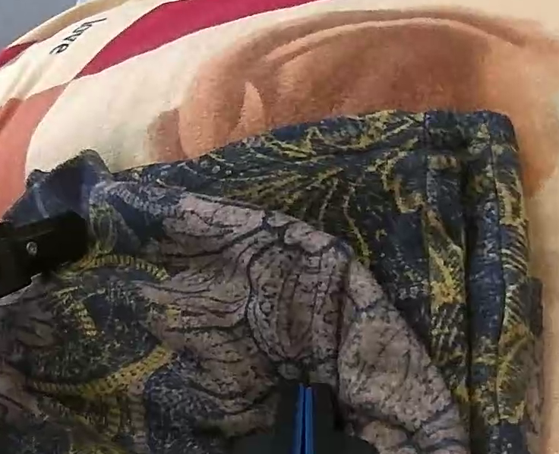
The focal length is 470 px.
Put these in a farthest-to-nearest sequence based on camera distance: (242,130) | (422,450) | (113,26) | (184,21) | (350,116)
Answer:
(113,26), (184,21), (242,130), (350,116), (422,450)

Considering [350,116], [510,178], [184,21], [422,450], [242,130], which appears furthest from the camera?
[184,21]

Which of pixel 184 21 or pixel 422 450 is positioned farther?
pixel 184 21

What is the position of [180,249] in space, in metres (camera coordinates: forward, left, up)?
(0.135, 0.029, -0.006)

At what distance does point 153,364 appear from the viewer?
11.8 centimetres

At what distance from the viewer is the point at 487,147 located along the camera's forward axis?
0.382ft

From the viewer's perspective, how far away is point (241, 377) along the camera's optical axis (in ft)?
0.36

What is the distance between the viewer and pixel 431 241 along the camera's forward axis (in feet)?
0.36

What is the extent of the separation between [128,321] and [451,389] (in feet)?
0.29

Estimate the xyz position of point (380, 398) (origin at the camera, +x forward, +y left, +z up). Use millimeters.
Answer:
(97, -22, -38)

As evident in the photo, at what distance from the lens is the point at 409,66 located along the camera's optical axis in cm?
14.4

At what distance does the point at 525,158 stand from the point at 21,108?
0.28m

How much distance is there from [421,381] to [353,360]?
0.055 ft

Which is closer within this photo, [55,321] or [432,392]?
[432,392]

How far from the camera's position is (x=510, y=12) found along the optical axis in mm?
156

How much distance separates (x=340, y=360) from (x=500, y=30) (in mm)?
129

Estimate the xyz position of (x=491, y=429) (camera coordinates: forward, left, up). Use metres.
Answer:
(0.084, -0.044, -0.042)

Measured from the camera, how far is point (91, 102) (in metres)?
0.22

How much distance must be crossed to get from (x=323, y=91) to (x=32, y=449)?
14.4cm

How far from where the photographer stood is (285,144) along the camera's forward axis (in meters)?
0.14

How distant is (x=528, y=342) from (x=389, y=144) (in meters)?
0.06

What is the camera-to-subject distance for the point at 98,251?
0.15m
